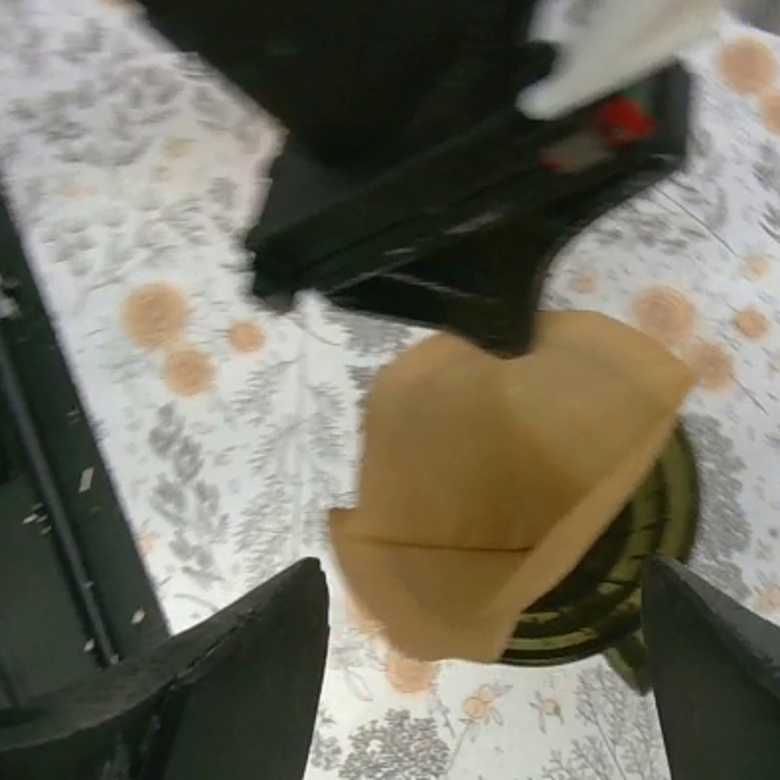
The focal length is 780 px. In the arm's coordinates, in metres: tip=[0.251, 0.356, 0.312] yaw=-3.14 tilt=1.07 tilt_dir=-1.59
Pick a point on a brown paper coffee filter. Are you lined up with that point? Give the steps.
Brown paper coffee filter: at (502, 465)
Going straight down, the gripper lands at: (470, 600)
Gap right in the picture ≈ 0.011 m
Gap up in the picture ≈ 0.049 m
Picture right, in the arm's axes = (cos(yaw), sin(yaw)) = (cos(-3.14), sin(-3.14)) = (-1.000, -0.002)
Picture up, in the arm's axes = (-sin(yaw), cos(yaw)) = (0.002, -1.000)
Move = gap right × picture right + gap up × picture up = 0.011 × (-1.000, -0.002) + 0.049 × (0.002, -1.000) = (-0.011, -0.049) m
Target = tip + move = (0.251, 0.356) + (-0.011, -0.049) = (0.240, 0.307) m
Length of the move = √((-0.011)² + (-0.049)²) = 0.050 m
Lined up (within 0.02 m)? 0.050 ≥ 0.02, so no
